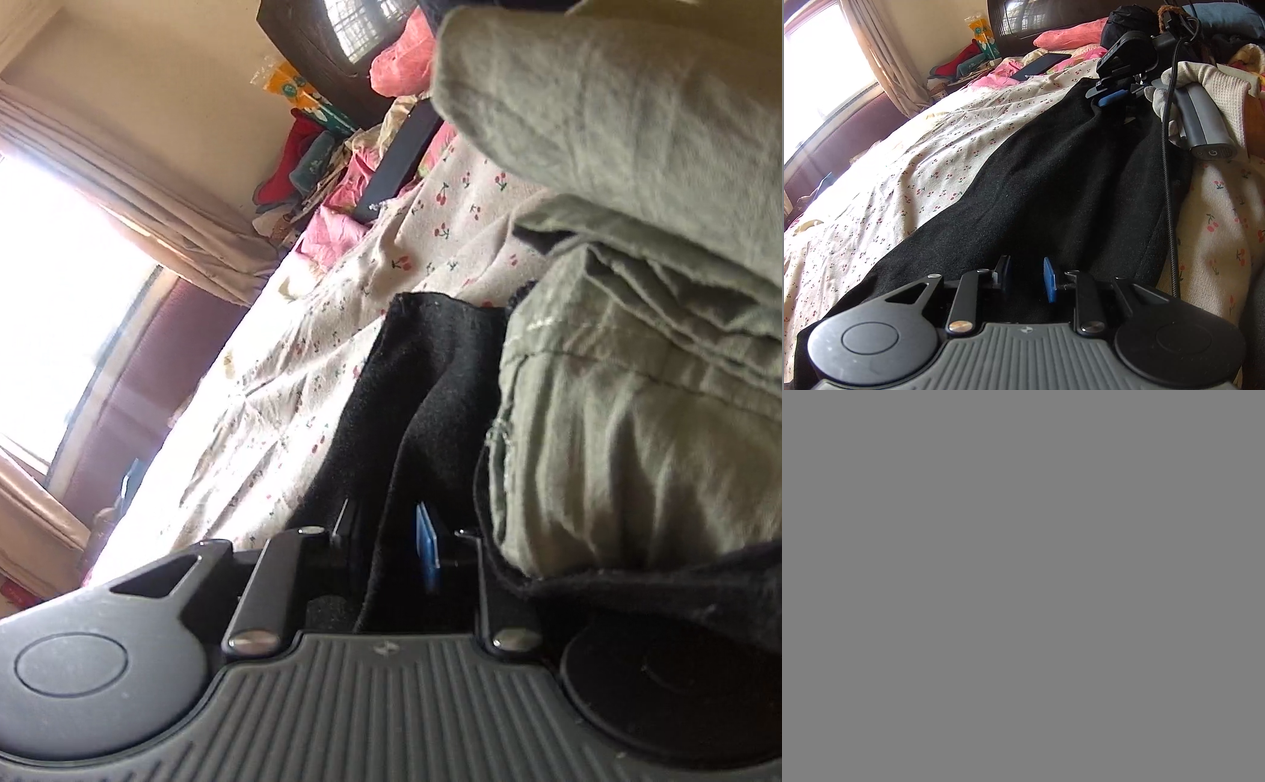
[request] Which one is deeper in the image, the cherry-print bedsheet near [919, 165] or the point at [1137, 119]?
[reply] The cherry-print bedsheet near [919, 165].
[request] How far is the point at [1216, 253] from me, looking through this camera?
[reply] 0.116 metres.
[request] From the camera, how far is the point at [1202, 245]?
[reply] 0.125 metres.
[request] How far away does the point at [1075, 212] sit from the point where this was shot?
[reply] 0.183 metres.
